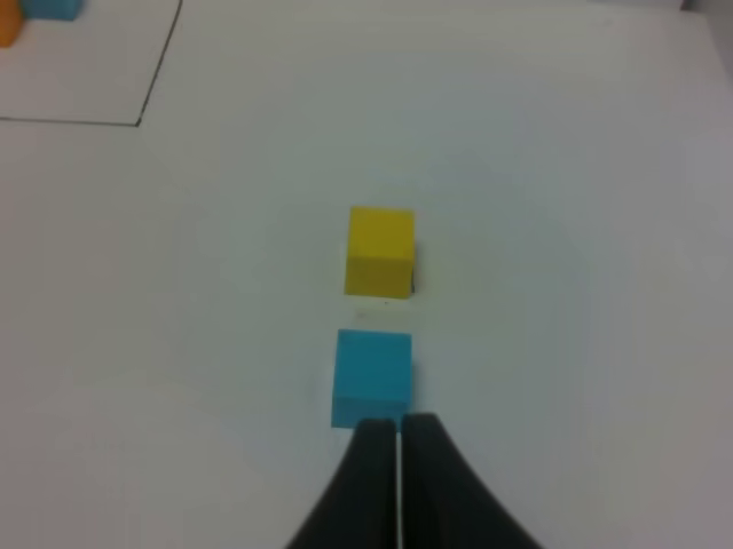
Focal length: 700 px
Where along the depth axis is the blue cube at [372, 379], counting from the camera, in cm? 35.5 centimetres
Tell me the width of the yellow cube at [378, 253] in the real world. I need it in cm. 4.0 centimetres
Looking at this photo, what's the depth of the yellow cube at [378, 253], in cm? 40.3 centimetres
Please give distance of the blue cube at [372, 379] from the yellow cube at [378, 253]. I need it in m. 0.082 metres
